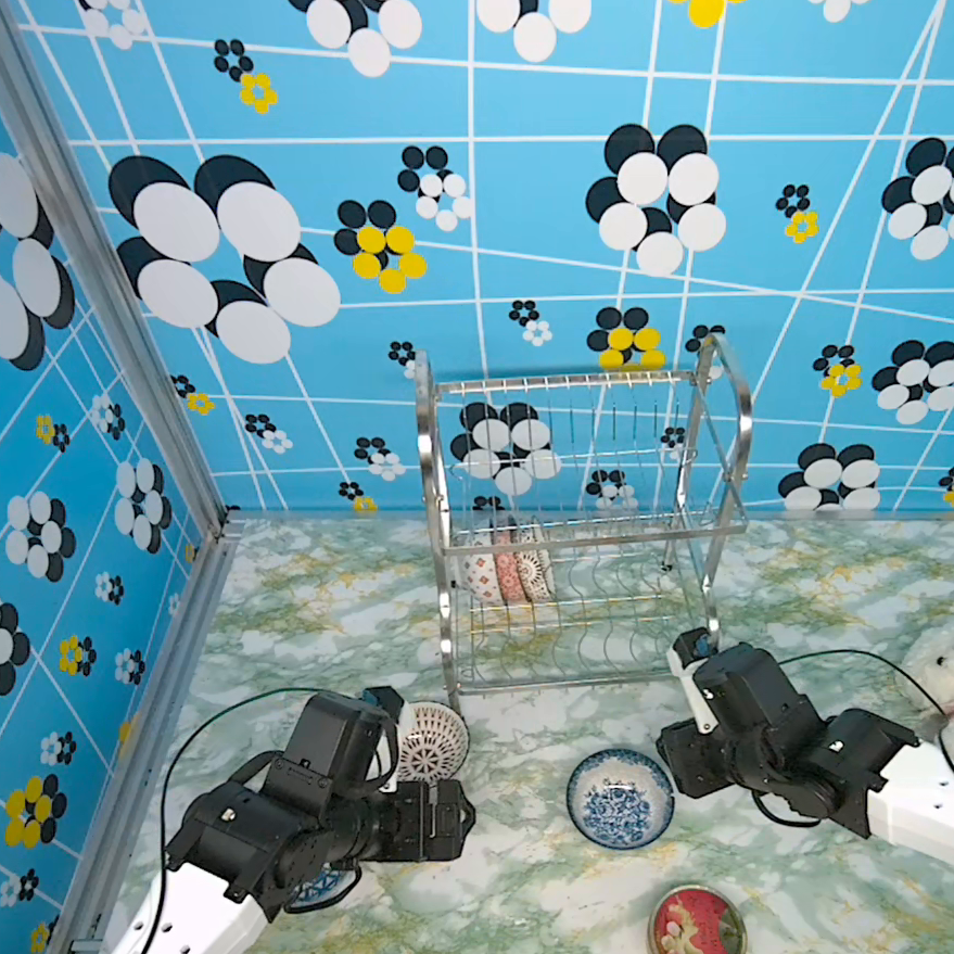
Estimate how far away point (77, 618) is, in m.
0.917
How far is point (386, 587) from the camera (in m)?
1.144
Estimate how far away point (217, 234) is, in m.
0.930
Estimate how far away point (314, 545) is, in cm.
119.9
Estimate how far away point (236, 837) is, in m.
0.509
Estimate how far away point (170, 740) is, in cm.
100.1
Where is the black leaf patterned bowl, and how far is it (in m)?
(512, 589), 1.002 m
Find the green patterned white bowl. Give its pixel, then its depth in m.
(480, 568), 0.988 m
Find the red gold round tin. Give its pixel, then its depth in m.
(698, 937), 0.805 m
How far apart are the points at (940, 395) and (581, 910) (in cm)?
83.3
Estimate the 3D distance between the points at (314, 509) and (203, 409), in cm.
22.7
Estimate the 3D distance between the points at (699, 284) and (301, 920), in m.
0.869
